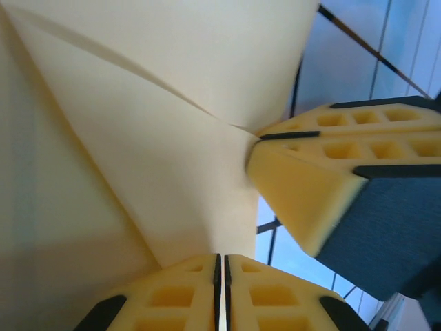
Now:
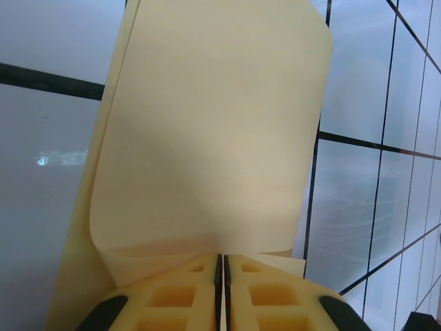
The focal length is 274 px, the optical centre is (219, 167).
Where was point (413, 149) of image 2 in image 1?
[409, 76]
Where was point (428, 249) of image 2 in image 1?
hidden
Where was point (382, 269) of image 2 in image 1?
hidden
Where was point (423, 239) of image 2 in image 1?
hidden
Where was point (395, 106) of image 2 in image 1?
[398, 13]
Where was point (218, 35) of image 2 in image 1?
out of view
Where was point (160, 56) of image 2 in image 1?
out of view
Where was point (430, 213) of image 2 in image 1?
hidden
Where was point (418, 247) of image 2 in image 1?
hidden
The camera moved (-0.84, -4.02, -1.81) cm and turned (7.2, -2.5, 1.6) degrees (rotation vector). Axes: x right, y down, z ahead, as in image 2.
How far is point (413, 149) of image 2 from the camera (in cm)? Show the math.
Match in image 1: (409, 76)
Lens distortion: small
Corrected for the turn = (409, 76) rotated by (-7.2, 2.5, -1.6) degrees = (418, 105)
Parallax in y = 105 - 149 = -44 px
Pixels from centre = 105 - 167 = -62 px
Depth = (focal length × move down - pixels from centre × move ahead) / parallax = (274 × (-4.02) - (-62) × (-1.81)) / (-44) = (-1101.48 - 112.22) / (-44) = -1213.7 / (-44) = 27.6 cm
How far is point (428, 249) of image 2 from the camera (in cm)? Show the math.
Match in image 1: hidden, so can't triangulate
Estimated depth ≈ 37.7 cm
